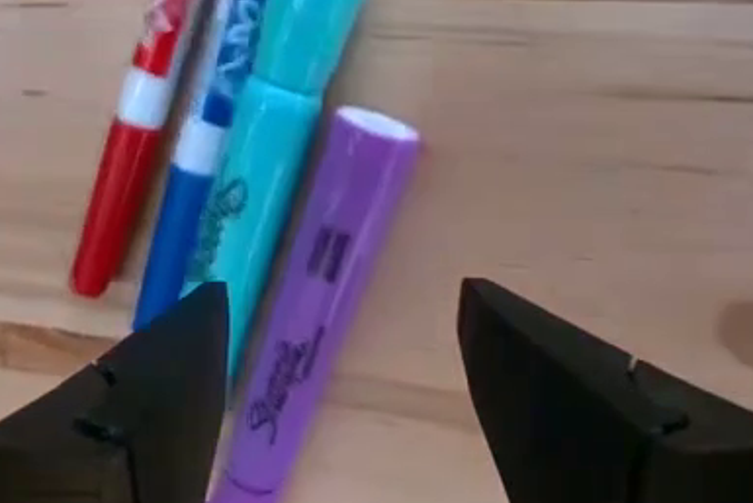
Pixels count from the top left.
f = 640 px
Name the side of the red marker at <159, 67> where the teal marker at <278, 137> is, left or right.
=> right
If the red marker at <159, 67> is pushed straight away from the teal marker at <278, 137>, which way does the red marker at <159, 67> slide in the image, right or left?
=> left
